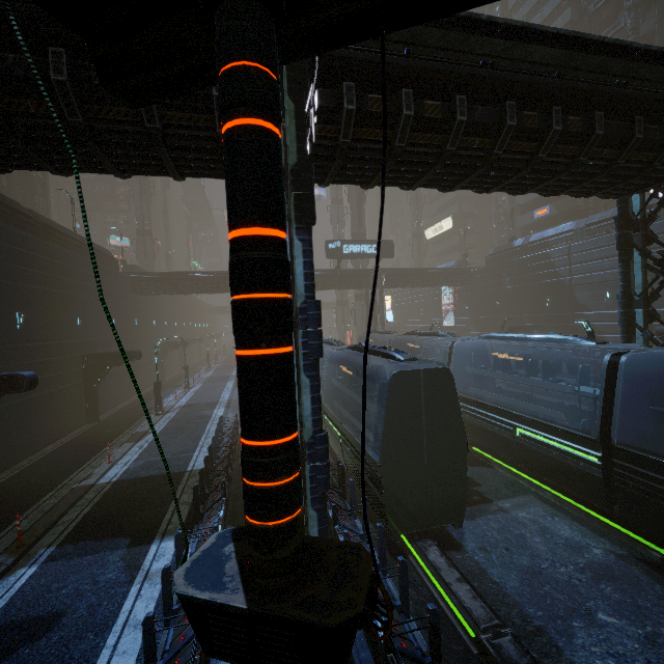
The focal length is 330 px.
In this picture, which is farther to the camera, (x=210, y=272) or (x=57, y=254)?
(x=210, y=272)

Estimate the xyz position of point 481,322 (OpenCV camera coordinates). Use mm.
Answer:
(18613, -1224, 41219)

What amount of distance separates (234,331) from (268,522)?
2.75 ft

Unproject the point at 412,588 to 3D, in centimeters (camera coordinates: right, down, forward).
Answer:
(210, 671, 867)

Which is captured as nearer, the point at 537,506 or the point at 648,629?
the point at 648,629

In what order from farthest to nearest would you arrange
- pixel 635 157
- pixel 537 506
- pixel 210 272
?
pixel 210 272 > pixel 537 506 > pixel 635 157

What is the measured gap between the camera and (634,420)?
382 inches

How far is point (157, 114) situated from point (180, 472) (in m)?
13.5

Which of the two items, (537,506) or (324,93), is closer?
(324,93)

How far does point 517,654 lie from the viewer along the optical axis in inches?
251

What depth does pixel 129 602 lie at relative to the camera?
7.64 metres

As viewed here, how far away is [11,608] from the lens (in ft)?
25.1

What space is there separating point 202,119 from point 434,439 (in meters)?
9.74

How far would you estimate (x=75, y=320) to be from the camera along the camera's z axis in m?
23.0

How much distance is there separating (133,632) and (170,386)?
33515 millimetres

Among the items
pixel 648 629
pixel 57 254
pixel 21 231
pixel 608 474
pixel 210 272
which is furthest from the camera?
pixel 210 272

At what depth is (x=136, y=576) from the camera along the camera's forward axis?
8.45m

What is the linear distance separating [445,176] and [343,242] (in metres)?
26.7

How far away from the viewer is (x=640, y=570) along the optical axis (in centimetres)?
916

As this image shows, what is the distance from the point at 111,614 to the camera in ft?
24.1

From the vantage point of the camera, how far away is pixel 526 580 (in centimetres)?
902

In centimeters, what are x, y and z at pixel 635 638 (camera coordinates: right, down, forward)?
(666, 672, 728)

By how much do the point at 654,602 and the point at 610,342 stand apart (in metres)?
23.8
